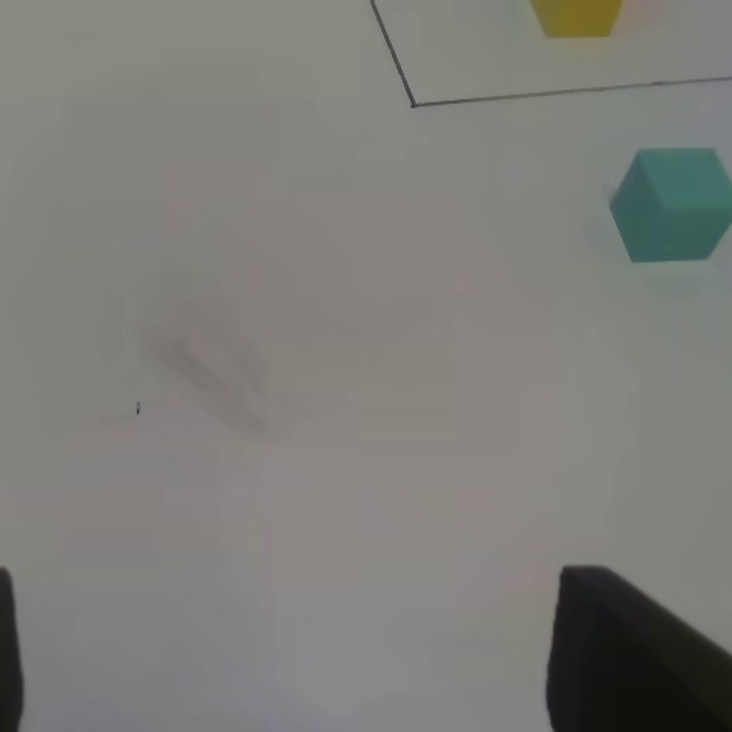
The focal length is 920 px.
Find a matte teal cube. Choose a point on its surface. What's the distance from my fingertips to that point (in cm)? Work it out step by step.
Where the fingertips would meet: at (293, 597), depth ≈ 12.4 cm
Matte teal cube: at (674, 203), depth ≈ 44.6 cm
Ahead = object depth - fingertip depth = 44.6 - 12.4 = 32.2 cm
Right of the fingertips ≈ 19.1 cm
Down from the fingertips ≈ -11.1 cm
Total distance = √(ahead² + right² + down²) = √(32.2² + 19.1² + (-11.1)²) = 39.0 cm
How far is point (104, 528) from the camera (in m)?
0.374
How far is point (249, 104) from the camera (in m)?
0.526
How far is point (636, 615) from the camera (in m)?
0.102
